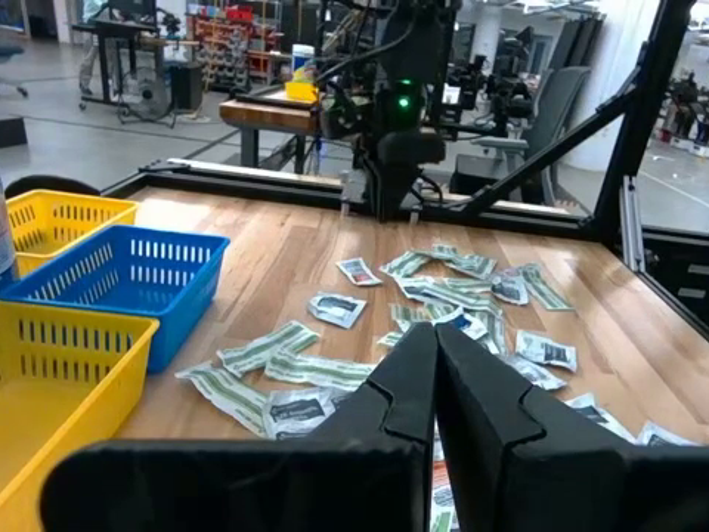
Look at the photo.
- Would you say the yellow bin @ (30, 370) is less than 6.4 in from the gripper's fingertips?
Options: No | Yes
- No
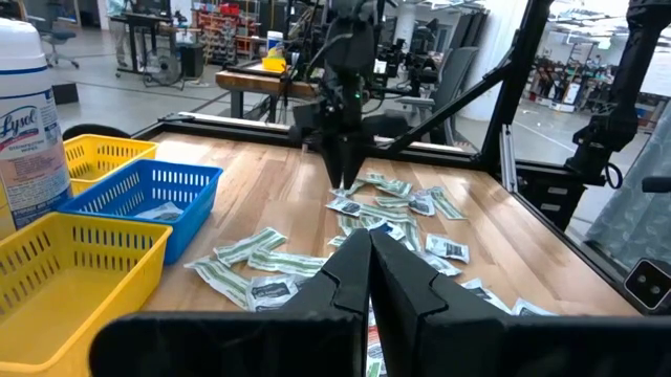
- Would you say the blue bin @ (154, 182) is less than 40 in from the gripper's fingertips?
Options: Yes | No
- Yes
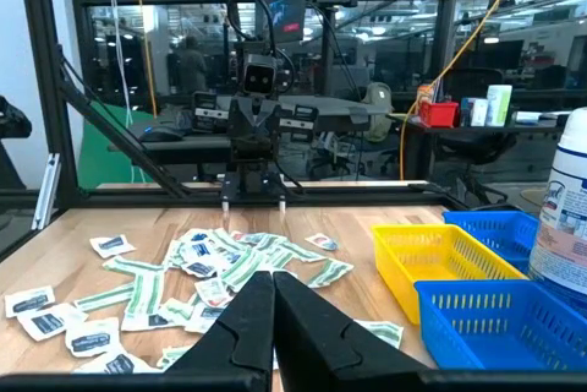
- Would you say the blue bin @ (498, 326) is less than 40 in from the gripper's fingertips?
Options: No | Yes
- Yes
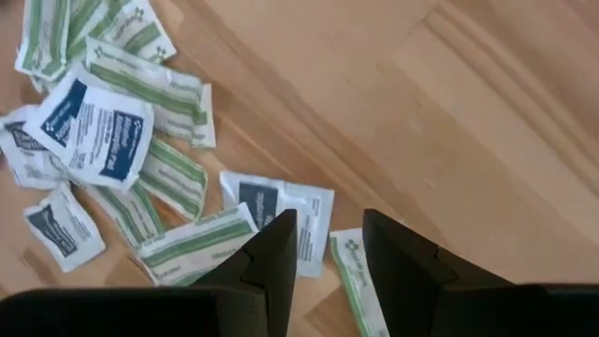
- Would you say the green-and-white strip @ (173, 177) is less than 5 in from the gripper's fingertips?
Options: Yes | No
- Yes
